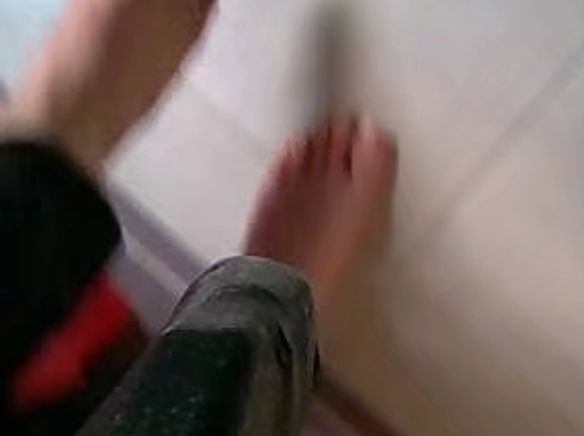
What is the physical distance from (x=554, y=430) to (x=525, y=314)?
98 mm

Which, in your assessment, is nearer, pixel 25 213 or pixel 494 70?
pixel 25 213

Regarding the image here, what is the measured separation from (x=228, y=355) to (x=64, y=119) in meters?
0.43

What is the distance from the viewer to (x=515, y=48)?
59.0cm

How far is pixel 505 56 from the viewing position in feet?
1.95

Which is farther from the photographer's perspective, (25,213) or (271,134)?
(271,134)

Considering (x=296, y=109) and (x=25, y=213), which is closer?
(x=25, y=213)

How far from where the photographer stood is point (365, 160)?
64.6 centimetres

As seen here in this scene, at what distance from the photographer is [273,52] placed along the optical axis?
0.65 m

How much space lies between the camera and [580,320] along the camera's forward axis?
0.61m

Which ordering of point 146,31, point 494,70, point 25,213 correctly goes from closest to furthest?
point 25,213, point 146,31, point 494,70

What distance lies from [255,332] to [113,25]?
1.439ft

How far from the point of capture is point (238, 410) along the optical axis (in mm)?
69

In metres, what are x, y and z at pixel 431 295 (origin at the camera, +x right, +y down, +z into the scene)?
(0.110, 0.061, 0.651)

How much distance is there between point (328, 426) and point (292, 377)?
0.62 metres

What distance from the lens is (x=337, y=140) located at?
65.0 cm

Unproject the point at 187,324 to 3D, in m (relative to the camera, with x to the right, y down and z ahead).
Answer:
(-0.009, 0.010, 0.080)

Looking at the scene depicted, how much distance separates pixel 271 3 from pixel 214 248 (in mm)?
198

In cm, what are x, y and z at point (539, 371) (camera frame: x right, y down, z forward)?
(19.2, 12.0, 62.6)

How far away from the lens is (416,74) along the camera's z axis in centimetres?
61.5

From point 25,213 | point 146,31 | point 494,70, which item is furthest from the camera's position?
point 494,70

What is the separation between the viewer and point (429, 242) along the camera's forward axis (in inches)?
25.47

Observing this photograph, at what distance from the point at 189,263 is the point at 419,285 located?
7.39 inches
